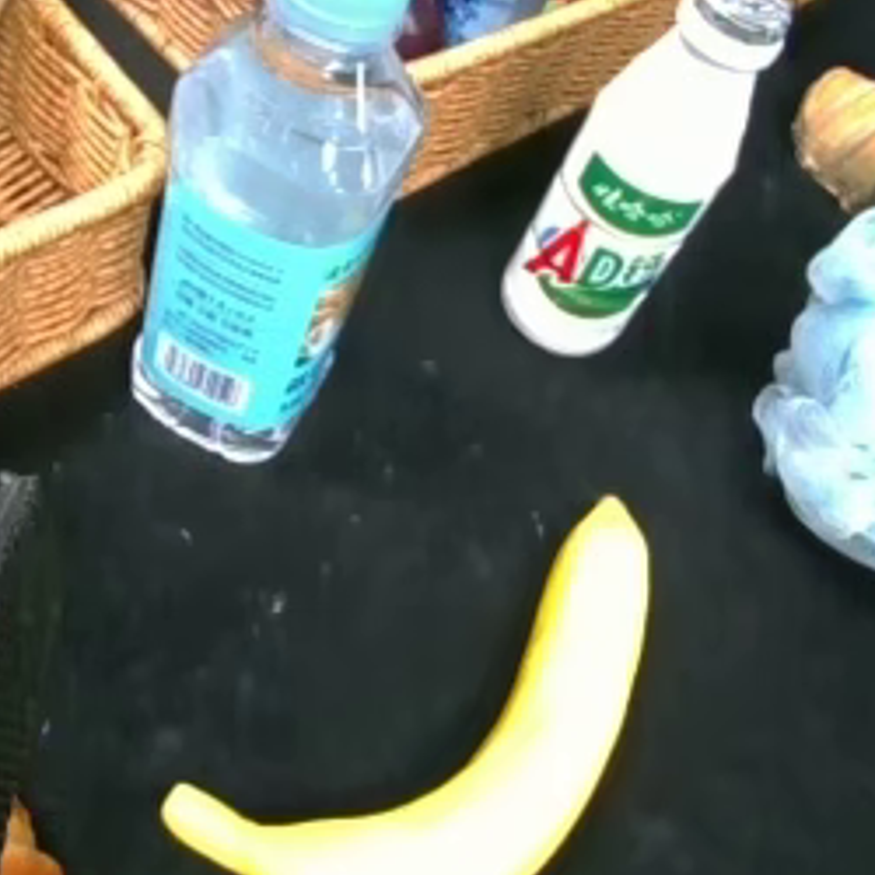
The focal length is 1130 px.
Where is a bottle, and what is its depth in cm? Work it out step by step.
Location: (649, 169)
Edge pixels: (587, 119), (710, 201)
Span in pixels = √((710 - 587)² + (201 - 119)²) = 148 px
True span ≈ 4.9 cm
Distance = focal length × true span / span in pixels = 1130 × 4.9 / 148 = 37.4 cm
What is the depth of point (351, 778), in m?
0.333
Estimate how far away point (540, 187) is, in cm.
48.1
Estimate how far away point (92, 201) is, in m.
0.330
